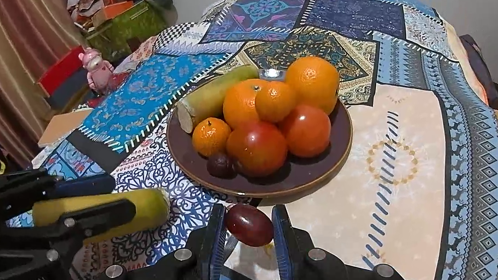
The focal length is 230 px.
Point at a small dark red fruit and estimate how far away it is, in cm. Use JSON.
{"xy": [250, 225], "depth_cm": 10.8}
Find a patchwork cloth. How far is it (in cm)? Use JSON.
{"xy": [418, 119], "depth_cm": 19.6}
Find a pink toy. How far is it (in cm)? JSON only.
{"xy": [97, 66], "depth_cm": 76.1}
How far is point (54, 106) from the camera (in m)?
0.72
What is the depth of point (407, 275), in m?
0.12
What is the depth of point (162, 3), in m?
1.24
